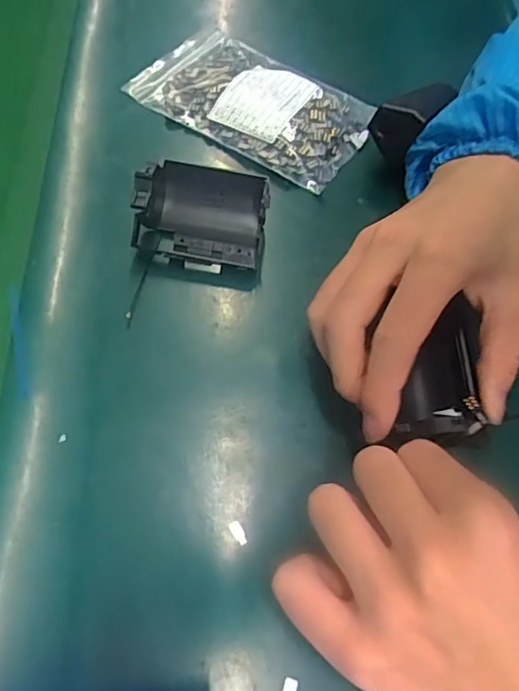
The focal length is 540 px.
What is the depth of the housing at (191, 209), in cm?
30.4
